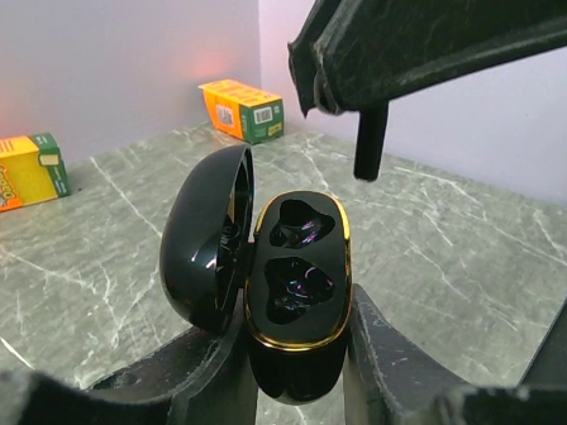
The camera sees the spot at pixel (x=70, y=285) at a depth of 53.6 centimeters.
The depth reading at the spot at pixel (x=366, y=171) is 11.6 centimeters.
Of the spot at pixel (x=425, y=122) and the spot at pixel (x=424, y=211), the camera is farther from the spot at pixel (x=425, y=122).
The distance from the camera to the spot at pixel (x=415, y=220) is 63.3 centimeters.
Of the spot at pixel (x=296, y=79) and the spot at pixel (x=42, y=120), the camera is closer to the spot at pixel (x=296, y=79).
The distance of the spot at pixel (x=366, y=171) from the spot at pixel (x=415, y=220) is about 53.9 centimeters.
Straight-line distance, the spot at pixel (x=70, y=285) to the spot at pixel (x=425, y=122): 57.8 centimeters.
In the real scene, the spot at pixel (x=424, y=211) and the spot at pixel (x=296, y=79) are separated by 56.6 centimeters, point to point.
